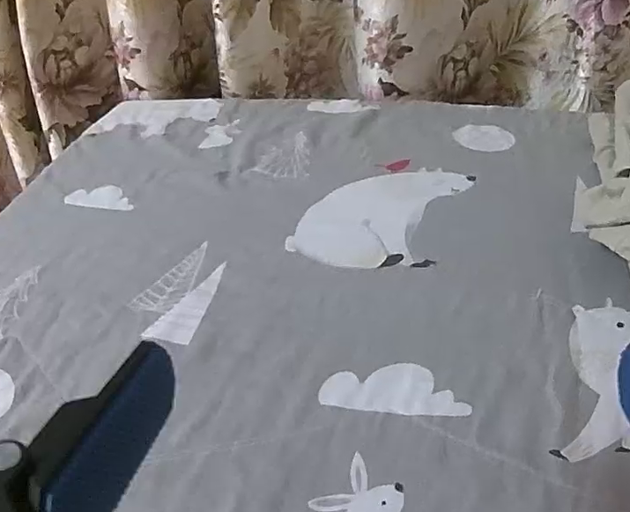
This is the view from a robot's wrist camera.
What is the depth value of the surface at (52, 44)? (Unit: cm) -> The camera is 62.6cm from the surface at (52, 44).
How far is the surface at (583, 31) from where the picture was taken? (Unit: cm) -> Depth: 53.4cm.
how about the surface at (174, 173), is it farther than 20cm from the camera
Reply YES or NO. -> YES
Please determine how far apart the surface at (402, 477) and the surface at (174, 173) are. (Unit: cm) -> Approximately 34.7cm.
